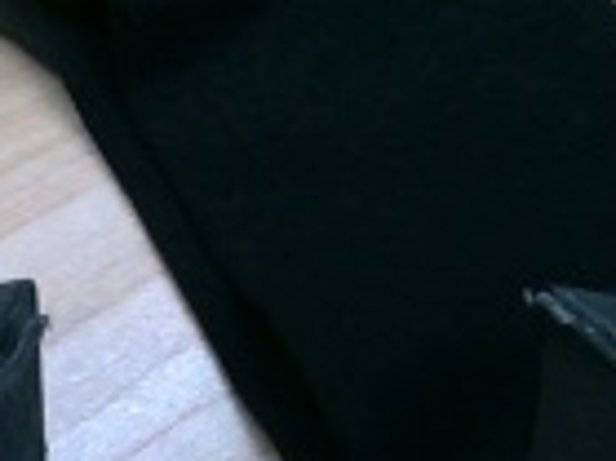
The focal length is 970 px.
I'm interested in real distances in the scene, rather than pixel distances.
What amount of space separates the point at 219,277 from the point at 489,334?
3.7 cm

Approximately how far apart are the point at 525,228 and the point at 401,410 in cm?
3.9

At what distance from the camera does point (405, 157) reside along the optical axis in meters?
0.149

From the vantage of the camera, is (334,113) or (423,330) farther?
(334,113)

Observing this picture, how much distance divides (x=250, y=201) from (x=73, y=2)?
0.169ft

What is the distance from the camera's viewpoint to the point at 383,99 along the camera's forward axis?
156 millimetres

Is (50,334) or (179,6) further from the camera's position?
(179,6)

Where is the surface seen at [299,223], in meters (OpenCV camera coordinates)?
(-0.002, -0.001, 0.137)

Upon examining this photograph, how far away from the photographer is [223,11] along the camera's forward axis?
0.162 metres

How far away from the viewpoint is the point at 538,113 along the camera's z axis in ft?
0.521

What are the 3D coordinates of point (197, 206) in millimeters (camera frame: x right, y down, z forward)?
(-16, -3, 138)

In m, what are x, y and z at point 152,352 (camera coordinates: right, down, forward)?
(-0.021, 0.017, 0.129)

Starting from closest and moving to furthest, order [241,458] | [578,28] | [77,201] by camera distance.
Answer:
[241,458] → [77,201] → [578,28]

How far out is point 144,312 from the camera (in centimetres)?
13.3

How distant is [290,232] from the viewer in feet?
0.443

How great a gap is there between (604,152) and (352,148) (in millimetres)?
39

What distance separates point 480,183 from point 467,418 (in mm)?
43

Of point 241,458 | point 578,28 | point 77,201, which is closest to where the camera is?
point 241,458

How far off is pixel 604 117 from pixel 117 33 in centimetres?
7.9

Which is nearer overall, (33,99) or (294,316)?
(294,316)

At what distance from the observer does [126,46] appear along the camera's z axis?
156 mm

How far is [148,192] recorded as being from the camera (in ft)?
0.469

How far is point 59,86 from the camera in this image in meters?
0.155
